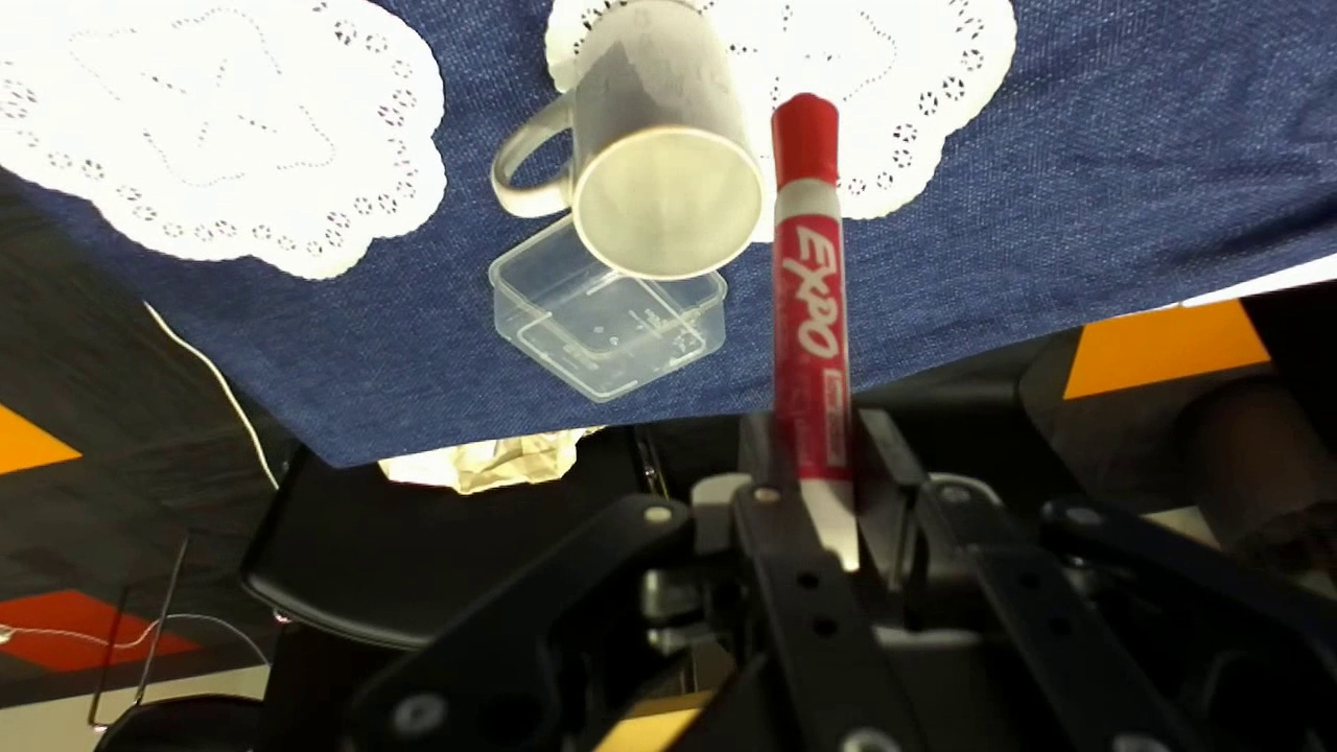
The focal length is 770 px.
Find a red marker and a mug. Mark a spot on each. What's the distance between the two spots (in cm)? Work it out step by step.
Red marker: pixel (805, 257), depth ~ 18.8 cm
Mug: pixel (656, 186), depth ~ 35.9 cm
Gap in the image plane ~ 7.2 cm
Depth gap = 35.9 - 18.8 = 17.1 cm
Distance = sqrt(gap in the image plane**2 + depth gap**2) = sqrt(7.2**2 + 17.1**2) = 18.6 cm
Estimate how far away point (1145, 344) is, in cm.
176.2
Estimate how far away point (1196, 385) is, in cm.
191.4
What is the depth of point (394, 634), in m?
0.853
